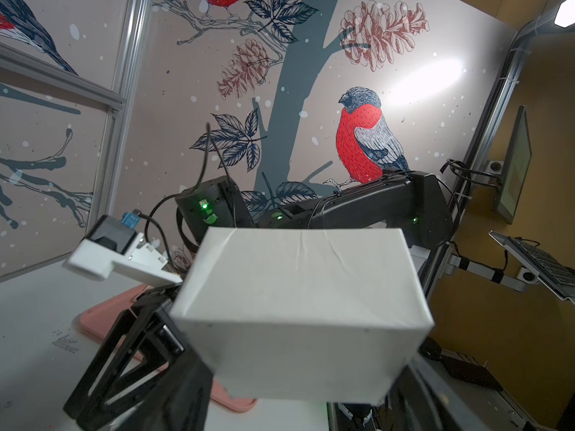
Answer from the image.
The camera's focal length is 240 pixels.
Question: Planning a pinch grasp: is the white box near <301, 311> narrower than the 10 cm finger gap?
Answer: yes

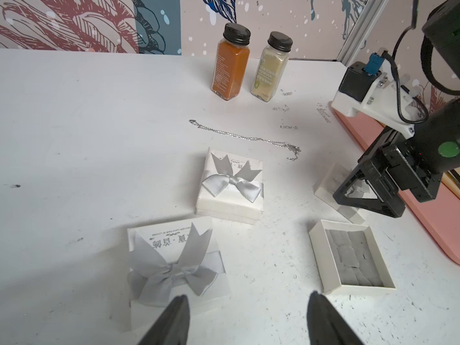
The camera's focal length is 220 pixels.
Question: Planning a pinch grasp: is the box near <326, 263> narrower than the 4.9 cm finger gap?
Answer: no

